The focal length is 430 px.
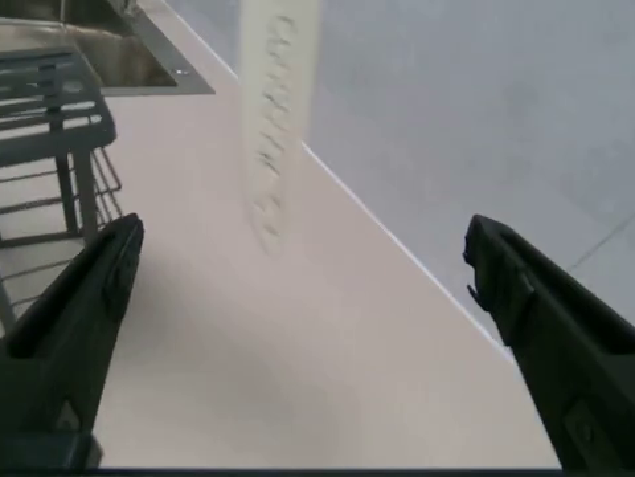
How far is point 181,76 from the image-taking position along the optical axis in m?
0.72

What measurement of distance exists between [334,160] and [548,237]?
0.32m

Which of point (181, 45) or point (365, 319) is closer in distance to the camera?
point (365, 319)

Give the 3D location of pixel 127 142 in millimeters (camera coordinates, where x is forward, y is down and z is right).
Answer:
(573, -132, -260)

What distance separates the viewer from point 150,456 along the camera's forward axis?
34.0cm

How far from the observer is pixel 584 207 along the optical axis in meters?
0.45

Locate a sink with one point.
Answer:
(56,48)

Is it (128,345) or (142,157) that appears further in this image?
(142,157)

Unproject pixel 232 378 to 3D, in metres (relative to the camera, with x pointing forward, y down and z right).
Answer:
(0.406, 0.133, -0.081)

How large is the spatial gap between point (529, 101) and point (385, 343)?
11.74 inches

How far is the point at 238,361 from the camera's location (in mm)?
421

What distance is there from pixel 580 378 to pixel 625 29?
436mm

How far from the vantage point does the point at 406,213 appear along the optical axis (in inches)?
24.31

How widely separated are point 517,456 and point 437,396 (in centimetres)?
9.6

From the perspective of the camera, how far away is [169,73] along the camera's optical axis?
2.357 feet

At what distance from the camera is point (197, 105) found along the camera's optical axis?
0.68 metres

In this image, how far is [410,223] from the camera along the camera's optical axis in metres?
0.61

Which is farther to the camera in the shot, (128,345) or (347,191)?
(347,191)
